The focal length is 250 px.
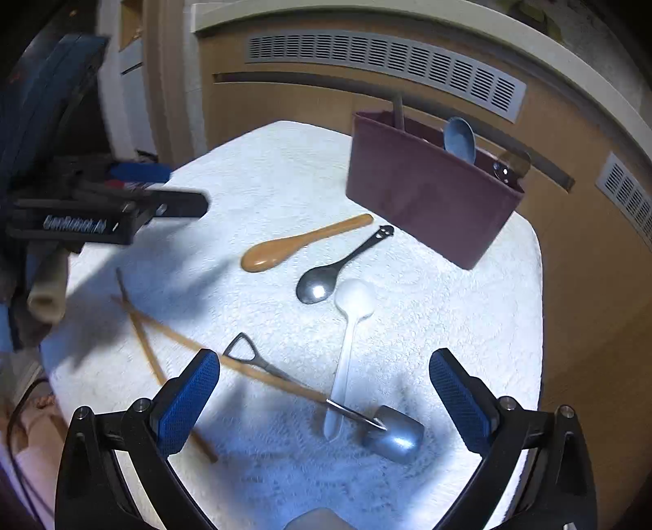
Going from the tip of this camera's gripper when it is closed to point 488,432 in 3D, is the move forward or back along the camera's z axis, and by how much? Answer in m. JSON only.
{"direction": "back", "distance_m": 0.075}

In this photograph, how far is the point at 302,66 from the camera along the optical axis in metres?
0.38

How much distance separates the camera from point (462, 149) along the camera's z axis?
213mm

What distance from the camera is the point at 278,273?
8.48 inches

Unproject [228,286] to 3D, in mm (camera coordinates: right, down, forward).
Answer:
(-81, 9, 201)

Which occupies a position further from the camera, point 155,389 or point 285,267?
point 285,267

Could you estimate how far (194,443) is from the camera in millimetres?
120

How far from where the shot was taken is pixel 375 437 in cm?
13.3

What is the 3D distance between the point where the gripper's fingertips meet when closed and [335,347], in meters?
0.05

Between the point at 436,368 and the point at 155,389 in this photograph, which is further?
the point at 155,389

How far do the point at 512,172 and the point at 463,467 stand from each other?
27.1 centimetres

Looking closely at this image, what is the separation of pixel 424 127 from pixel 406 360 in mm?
253

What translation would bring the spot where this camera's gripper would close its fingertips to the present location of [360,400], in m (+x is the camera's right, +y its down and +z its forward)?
(0.023, 0.047, 0.024)

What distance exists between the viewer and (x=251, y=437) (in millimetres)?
130

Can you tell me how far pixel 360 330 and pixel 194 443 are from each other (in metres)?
0.15

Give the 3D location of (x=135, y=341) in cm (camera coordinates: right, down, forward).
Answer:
(-15.4, 5.3, 15.7)

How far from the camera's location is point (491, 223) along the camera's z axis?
18.9 centimetres

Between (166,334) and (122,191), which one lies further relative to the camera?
(166,334)

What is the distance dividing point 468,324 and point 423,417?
3.81 inches

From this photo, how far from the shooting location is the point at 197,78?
495mm

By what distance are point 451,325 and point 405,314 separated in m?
0.04

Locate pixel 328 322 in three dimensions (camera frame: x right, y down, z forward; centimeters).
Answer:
(0.3, 3.5, 19.0)

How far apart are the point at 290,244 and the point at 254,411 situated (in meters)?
0.15

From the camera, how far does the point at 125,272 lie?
19.7 cm

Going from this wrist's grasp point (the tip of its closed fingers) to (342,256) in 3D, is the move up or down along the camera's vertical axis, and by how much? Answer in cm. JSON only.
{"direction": "up", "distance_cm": 5.6}

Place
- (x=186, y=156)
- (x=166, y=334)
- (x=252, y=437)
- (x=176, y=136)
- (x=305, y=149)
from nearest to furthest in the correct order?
(x=252, y=437)
(x=166, y=334)
(x=305, y=149)
(x=176, y=136)
(x=186, y=156)

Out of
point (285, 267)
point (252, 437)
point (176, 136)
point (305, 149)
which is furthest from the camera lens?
point (176, 136)
